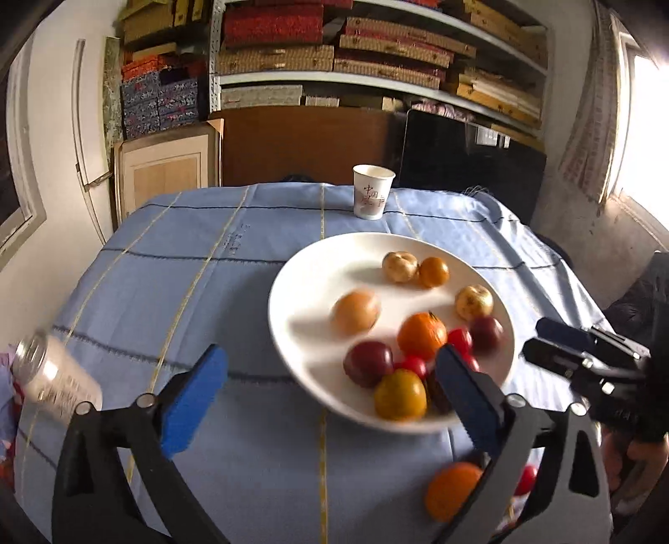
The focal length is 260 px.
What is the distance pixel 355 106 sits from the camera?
1.09 meters

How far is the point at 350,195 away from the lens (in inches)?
20.23

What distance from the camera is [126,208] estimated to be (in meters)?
1.03

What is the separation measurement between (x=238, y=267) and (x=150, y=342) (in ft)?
0.49

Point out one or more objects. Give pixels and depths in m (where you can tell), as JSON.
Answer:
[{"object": "can", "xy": [50, 377]}, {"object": "paper cup", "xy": [372, 197], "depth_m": 0.416}, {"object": "white plate", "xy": [293, 289], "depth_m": 0.261}, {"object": "blurred tan-orange fruit", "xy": [356, 312], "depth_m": 0.223}, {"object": "blurred dark red fruit", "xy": [487, 333], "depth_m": 0.211}]

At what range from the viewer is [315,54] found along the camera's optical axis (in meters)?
0.83

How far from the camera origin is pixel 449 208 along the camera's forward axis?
52.4cm

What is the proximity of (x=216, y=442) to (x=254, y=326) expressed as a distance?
0.405ft

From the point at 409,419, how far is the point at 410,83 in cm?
135.1

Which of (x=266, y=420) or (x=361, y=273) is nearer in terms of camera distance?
(x=266, y=420)

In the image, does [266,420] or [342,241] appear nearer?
[266,420]

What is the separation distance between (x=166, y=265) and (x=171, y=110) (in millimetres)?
1227

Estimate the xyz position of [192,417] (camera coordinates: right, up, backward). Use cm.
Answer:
(-5.0, -5.1, -7.3)

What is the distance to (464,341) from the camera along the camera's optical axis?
0.21m

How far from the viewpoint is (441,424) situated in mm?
147

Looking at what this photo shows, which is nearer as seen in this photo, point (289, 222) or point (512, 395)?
point (512, 395)

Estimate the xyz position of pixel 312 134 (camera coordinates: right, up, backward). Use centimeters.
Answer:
(-8.8, 66.1, -107.3)

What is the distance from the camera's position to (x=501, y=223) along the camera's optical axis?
48.0 cm
